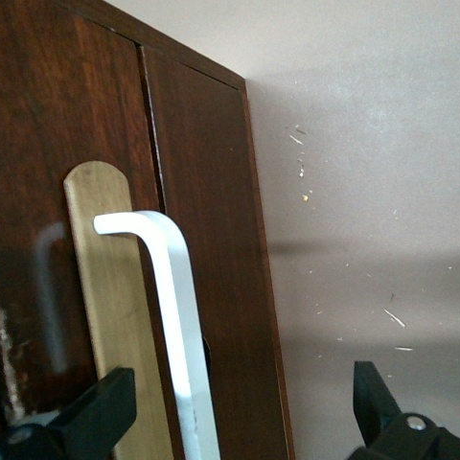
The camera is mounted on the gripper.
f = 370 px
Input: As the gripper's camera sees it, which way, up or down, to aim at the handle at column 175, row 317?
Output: Up.
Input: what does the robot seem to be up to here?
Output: opening a cabinet door
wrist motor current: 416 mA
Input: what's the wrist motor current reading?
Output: the wrist motor current is 416 mA.
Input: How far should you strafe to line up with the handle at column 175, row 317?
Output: Left 2.2 cm.
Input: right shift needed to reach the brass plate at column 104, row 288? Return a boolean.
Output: False
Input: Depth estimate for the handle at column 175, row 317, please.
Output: 12.9 cm.
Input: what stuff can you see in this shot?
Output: there's a dark wood cabinet, a shiny metal handle, a brass-colored plate, a scuffed pale wall and two black gripper fingers.
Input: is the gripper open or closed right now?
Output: it's open, with the two fingers spread wide apart.
